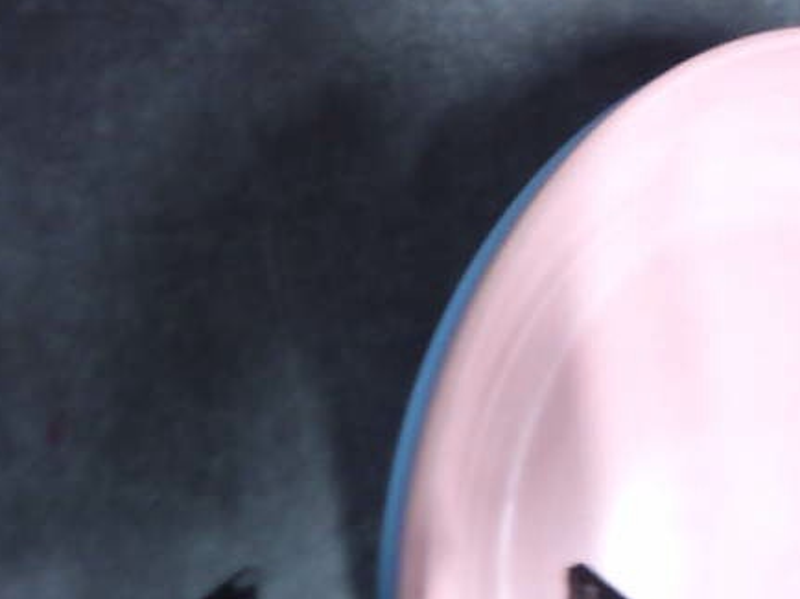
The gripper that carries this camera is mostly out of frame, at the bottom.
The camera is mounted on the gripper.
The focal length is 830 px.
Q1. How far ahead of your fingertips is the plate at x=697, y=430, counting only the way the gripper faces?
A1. Close to 2.2 inches.

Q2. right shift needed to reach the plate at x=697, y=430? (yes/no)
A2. Yes

